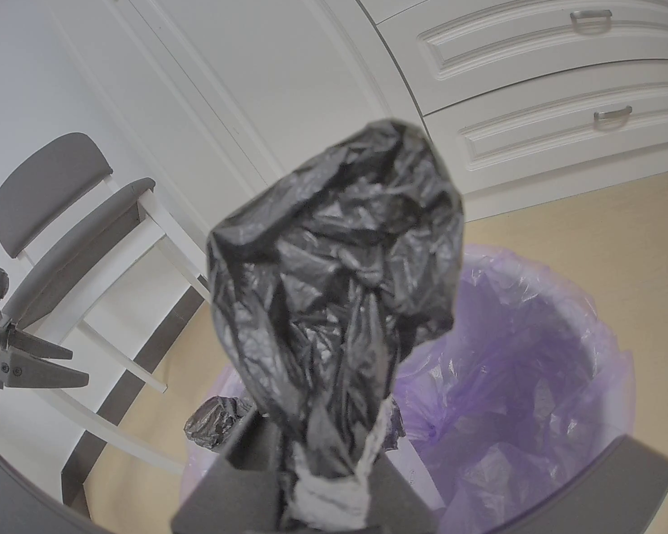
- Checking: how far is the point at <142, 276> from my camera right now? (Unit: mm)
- 730 mm.
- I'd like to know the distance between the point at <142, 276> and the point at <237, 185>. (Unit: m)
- 0.567 m.
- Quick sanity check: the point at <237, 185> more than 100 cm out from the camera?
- No.
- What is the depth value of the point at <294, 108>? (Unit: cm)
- 42.3 cm.
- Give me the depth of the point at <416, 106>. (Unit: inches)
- 14.6 in.
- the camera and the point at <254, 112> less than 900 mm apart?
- Yes.
